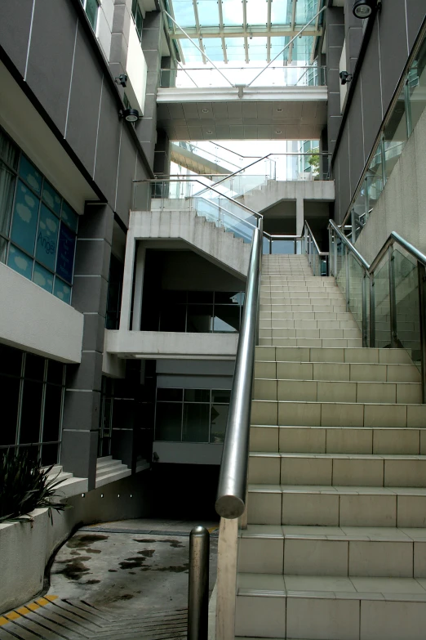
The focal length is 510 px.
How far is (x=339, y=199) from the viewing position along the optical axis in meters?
18.6

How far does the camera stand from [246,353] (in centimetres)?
296

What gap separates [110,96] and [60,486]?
8757 millimetres

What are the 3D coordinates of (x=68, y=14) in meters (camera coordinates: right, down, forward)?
(-2.65, -5.58, 9.38)

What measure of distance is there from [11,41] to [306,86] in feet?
53.3

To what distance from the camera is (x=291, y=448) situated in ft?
13.0

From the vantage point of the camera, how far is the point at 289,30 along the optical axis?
73.3 ft

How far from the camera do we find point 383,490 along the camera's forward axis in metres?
3.41

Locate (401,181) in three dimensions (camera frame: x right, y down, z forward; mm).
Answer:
(2579, -1894, 7000)

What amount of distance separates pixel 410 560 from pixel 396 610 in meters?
0.44

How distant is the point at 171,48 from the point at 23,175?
55.5 ft

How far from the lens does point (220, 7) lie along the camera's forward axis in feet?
70.3

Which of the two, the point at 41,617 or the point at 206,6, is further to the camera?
the point at 206,6

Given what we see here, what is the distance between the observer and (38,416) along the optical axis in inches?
388

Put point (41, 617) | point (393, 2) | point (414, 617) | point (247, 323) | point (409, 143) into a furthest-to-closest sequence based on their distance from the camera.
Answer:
1. point (393, 2)
2. point (409, 143)
3. point (41, 617)
4. point (247, 323)
5. point (414, 617)

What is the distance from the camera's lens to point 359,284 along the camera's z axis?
306 inches

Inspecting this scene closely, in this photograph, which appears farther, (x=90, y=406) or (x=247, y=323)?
(x=90, y=406)

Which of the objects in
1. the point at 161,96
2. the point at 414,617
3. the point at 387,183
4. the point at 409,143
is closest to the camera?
the point at 414,617

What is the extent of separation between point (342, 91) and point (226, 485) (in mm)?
20992

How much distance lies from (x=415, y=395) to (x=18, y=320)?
604 centimetres

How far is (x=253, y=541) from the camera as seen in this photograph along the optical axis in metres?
2.89

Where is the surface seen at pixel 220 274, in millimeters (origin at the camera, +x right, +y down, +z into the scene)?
(291, -1717, 19266)

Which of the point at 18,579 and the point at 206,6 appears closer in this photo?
the point at 18,579
